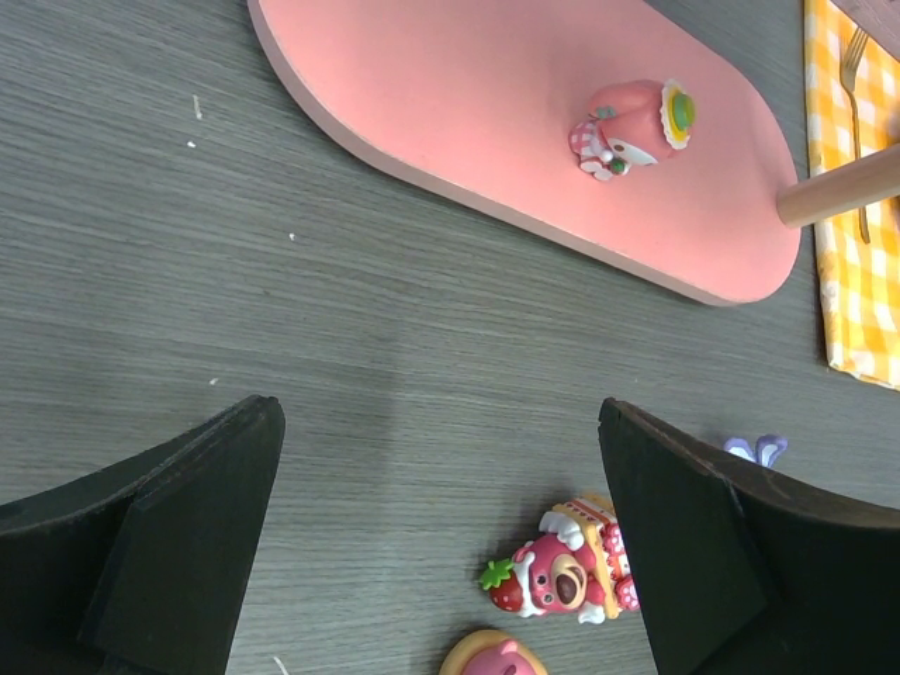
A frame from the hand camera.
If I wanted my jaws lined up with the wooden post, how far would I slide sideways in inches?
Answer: Approximately 10.5 inches to the right.
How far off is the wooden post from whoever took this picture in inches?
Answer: 13.6 inches or so.
